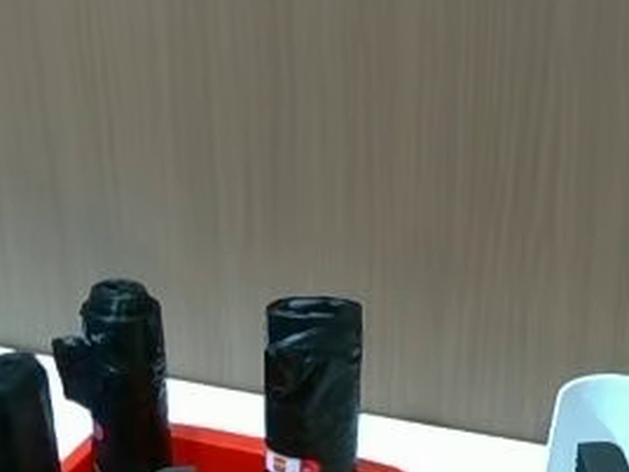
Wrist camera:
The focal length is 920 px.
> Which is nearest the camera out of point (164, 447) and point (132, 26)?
Point (164, 447) is in front.
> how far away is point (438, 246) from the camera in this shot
It's about 59.3 centimetres away.
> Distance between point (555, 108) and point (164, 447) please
29.1 centimetres
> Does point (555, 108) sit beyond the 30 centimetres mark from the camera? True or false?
true
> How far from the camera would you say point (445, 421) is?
Estimated at 63.7 centimetres.
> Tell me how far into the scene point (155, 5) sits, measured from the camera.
Close to 61.0 centimetres.
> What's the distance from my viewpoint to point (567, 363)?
The camera is 58.8 centimetres from point (567, 363).
